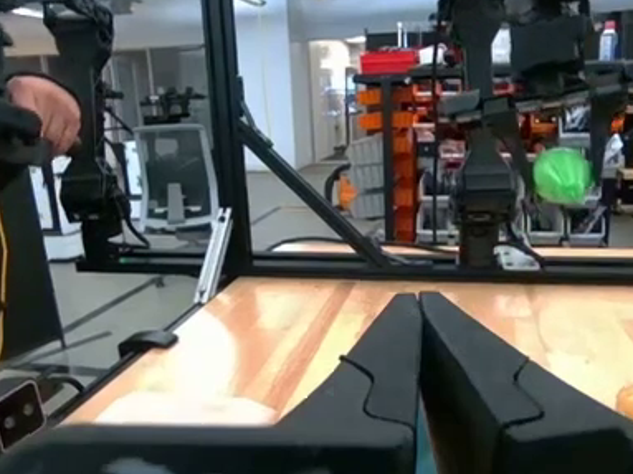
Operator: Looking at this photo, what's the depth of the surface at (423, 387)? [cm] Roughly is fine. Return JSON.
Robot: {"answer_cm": 9}
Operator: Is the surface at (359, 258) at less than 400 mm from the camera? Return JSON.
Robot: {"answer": false}
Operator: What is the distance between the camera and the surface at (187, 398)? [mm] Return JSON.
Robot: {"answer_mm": 448}
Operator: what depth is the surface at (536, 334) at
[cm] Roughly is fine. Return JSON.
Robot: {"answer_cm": 57}
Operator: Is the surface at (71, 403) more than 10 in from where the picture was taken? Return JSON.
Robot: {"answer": true}
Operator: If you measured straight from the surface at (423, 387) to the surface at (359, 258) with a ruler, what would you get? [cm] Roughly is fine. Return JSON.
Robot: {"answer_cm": 72}
